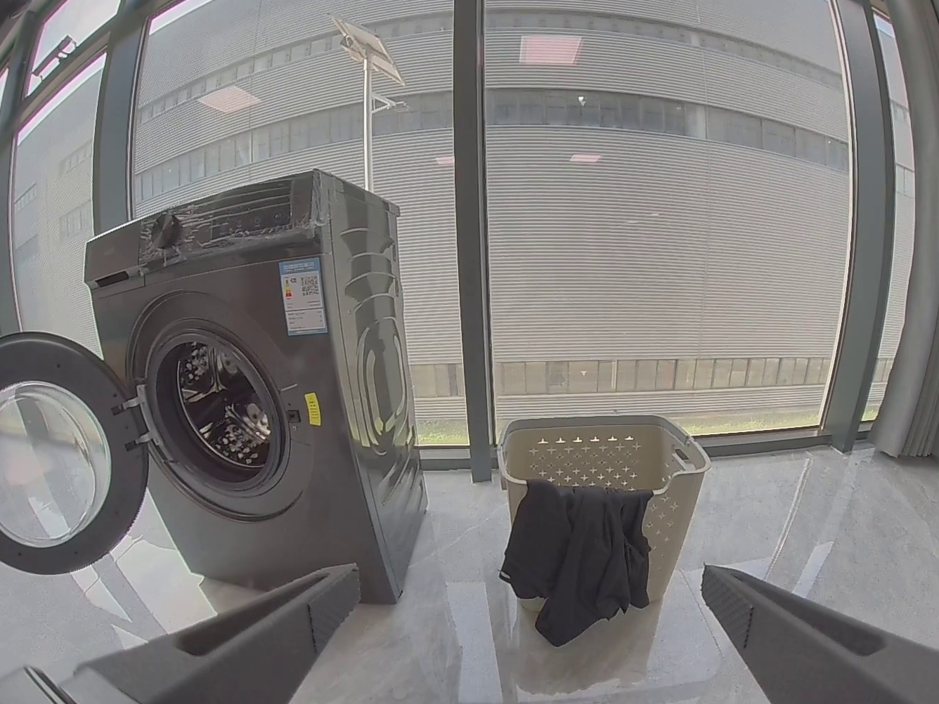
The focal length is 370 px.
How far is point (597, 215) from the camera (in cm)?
105.7
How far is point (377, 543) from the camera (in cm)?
63.9
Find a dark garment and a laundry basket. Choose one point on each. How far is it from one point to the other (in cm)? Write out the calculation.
Dark garment: pixel (578, 549), depth ≈ 56.7 cm
Laundry basket: pixel (653, 455), depth ≈ 82.0 cm
Gap across the image ≈ 24.1 cm
Depth gap = 82.0 - 56.7 = 25.3 cm
Total distance = sqrt(gap across the image^2 + depth gap^2) = sqrt(24.1^2 + 25.3^2) = 34.9 cm
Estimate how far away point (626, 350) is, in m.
1.212
